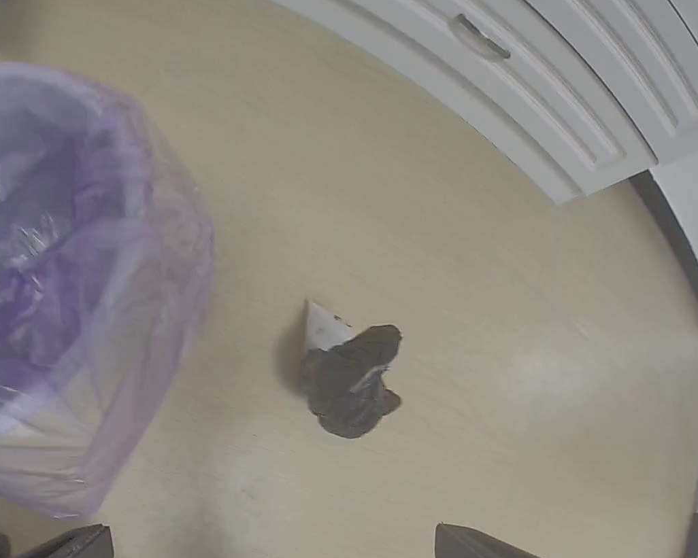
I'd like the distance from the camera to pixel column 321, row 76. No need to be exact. Maybe 0.59 m.
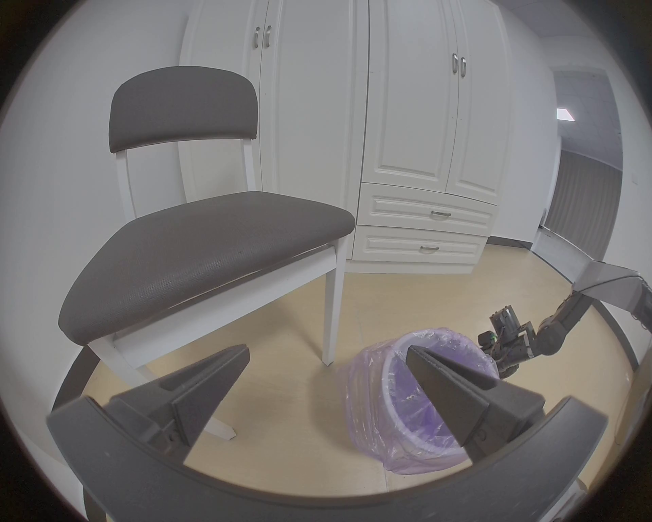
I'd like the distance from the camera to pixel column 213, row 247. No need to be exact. Maybe 0.15 m.
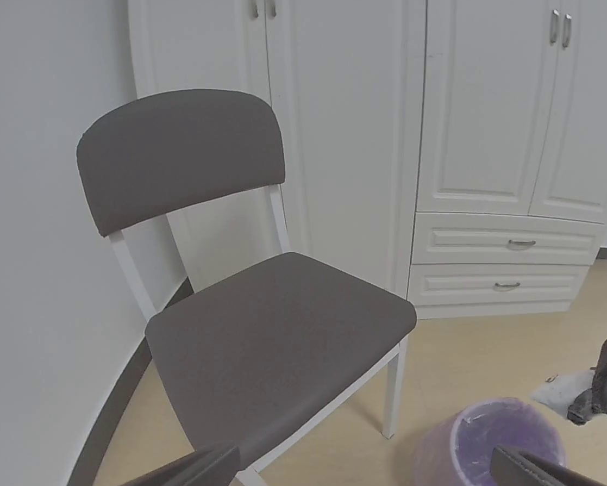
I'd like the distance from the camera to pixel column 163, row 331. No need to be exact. Maybe 0.46 m.
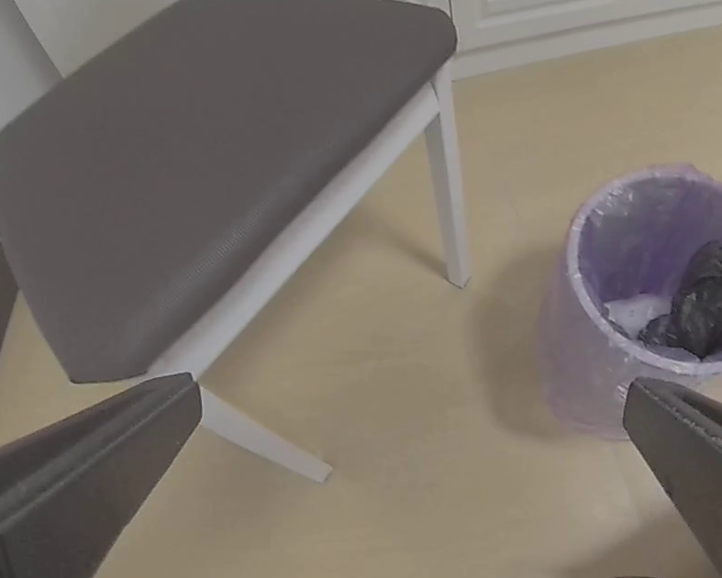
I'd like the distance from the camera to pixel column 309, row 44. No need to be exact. Maybe 0.36 m.
